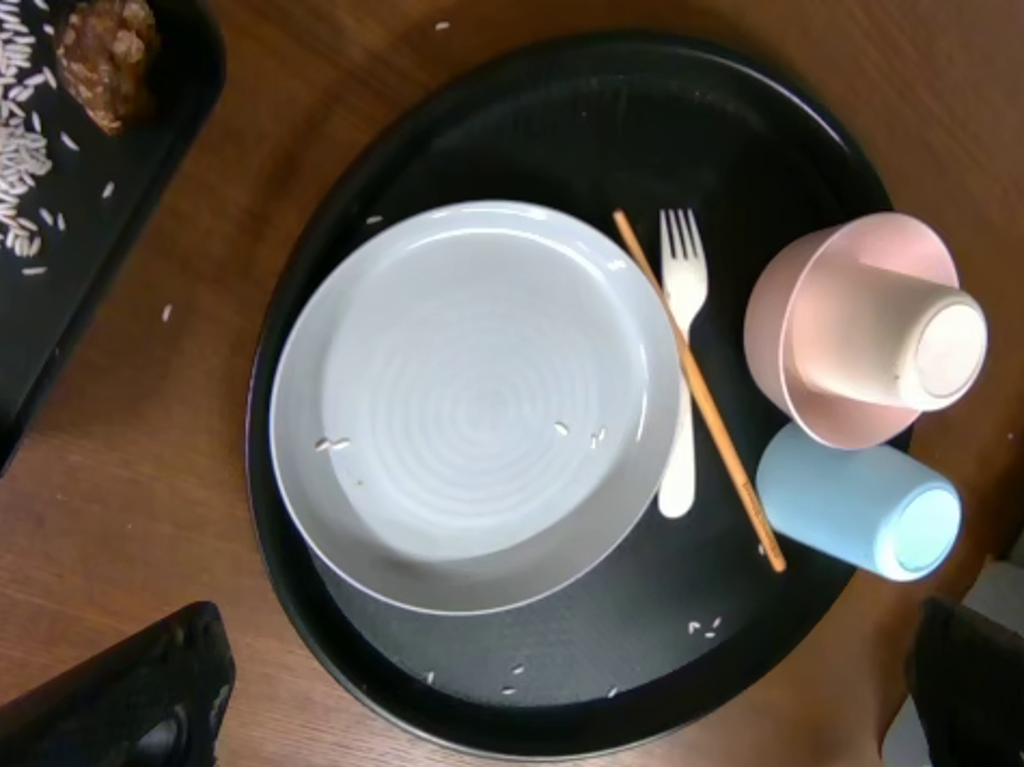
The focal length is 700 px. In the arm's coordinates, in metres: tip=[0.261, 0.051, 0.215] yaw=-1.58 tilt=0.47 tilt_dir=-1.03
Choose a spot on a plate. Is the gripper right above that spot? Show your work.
Plate: pixel (475, 391)
Spot straight below the gripper: (364, 361)
Offset right in the picture ~ 0.048 m
Offset up in the picture ~ -0.017 m
Picture right, in the arm's axes = (cos(yaw), sin(yaw)) = (cos(-1.58), sin(-1.58)) = (-0.009, -1.000)
Picture up, in the arm's axes = (-sin(yaw), cos(yaw)) = (1.000, -0.009)
Move = offset right * picture right + offset up * picture up = 0.048 * (-0.009, -1.000) + (-0.017) * (1.000, -0.009) = (-0.017, -0.048) m
Target = tip + move = (0.261, 0.051) + (-0.017, -0.048) = (0.244, 0.003) m
Distance to move = sqrt((-0.017)**2 + (-0.048)**2) = 0.051 m
Lined up (within 0.02 m)? 0.051 >= 0.02, so no
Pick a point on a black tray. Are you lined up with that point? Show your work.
Black tray: pixel (639, 121)
Spot straight below the gripper: (364, 361)
Offset right in the picture ~ 0.128 m
Offset up in the picture ~ 0.106 m
Picture right, in the arm's axes = (cos(yaw), sin(yaw)) = (cos(-1.58), sin(-1.58)) = (-0.009, -1.000)
Picture up, in the arm's axes = (-sin(yaw), cos(yaw)) = (1.000, -0.009)
Move = offset right * picture right + offset up * picture up = 0.128 * (-0.009, -1.000) + 0.106 * (1.000, -0.009) = (0.105, -0.129) m
Target = tip + move = (0.261, 0.051) + (0.105, -0.129) = (0.366, -0.078) m
Distance to move = sqrt(0.105**2 + (-0.129)**2) = 0.166 m
Lined up (within 0.02 m)? 0.166 >= 0.02, so no
